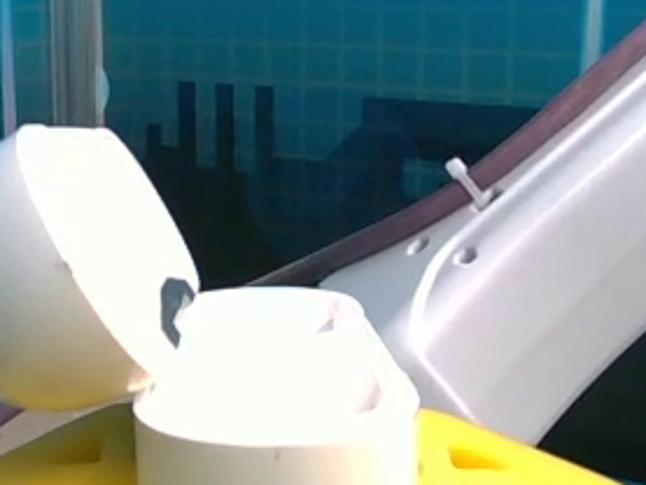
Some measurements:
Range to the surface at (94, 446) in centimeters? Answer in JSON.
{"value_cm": 8.1}

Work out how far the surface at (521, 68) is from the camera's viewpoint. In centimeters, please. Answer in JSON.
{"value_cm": 73.5}

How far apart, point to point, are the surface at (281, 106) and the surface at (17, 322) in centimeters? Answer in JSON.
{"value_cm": 77.3}

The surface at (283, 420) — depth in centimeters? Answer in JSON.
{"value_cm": 6.3}

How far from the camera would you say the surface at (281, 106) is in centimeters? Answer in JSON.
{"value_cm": 83.4}

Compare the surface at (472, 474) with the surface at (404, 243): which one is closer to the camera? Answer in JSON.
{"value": "surface at (472, 474)"}

